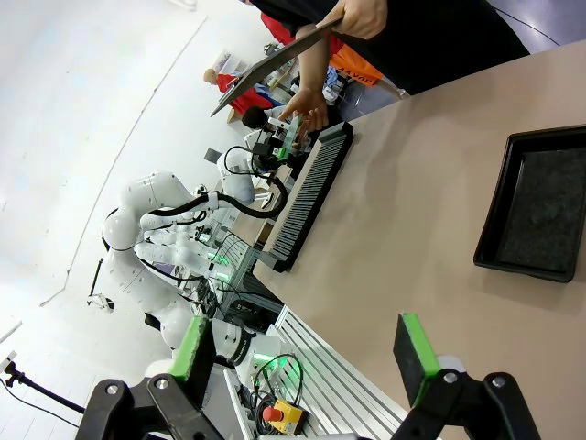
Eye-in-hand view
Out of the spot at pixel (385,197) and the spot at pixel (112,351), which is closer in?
The spot at pixel (385,197).
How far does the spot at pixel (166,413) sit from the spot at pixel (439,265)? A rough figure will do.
0.4 metres.
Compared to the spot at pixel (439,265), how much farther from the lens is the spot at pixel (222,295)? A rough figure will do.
1.6 metres.
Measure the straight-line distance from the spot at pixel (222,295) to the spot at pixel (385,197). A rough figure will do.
1.6 metres.
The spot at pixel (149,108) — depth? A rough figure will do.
4.7 metres.
